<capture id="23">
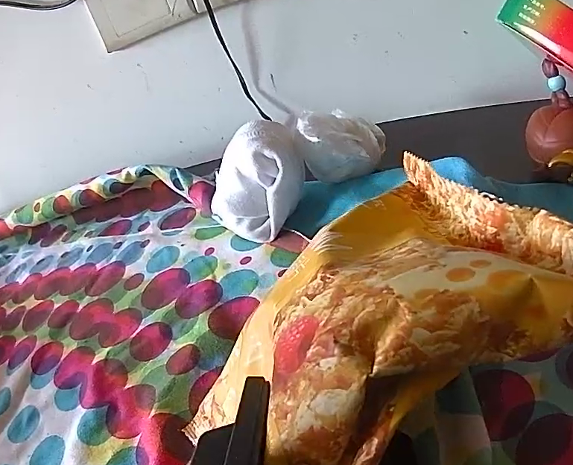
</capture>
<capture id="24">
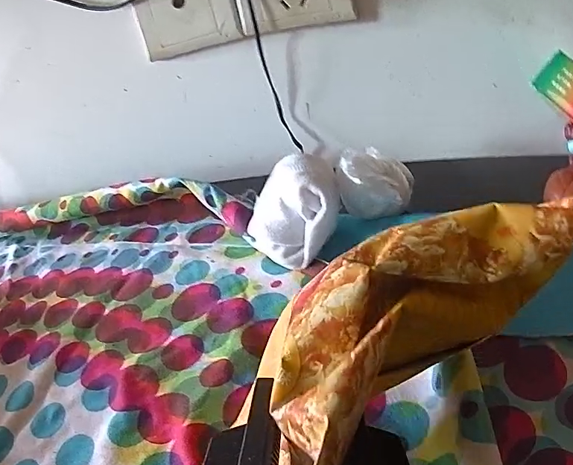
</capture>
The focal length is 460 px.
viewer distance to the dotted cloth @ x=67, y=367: 9.8 inches
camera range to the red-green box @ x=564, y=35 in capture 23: 7.4 inches
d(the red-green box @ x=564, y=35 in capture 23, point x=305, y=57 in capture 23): 7.5 inches
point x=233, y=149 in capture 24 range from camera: 15.5 inches
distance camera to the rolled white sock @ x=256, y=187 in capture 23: 9.4 inches
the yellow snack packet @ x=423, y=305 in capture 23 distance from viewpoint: 3.2 inches
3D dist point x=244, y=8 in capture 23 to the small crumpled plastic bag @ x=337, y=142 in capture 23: 6.0 inches
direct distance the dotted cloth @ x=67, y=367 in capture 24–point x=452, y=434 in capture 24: 8.7 inches
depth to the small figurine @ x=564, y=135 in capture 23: 7.7 inches
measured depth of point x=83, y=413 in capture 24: 8.5 inches
